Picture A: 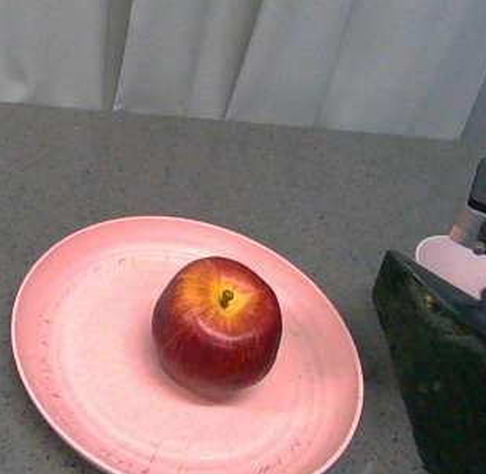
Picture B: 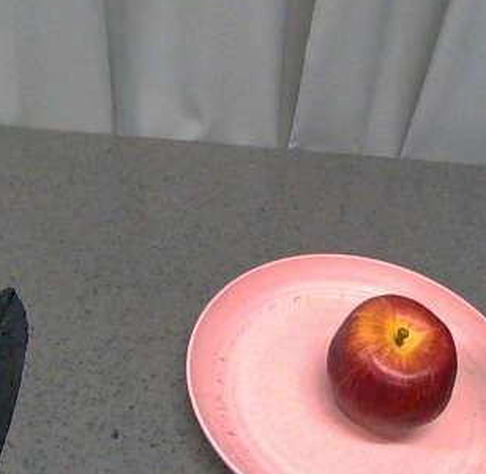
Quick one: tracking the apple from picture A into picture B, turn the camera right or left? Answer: right
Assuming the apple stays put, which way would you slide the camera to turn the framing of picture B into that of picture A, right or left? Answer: right
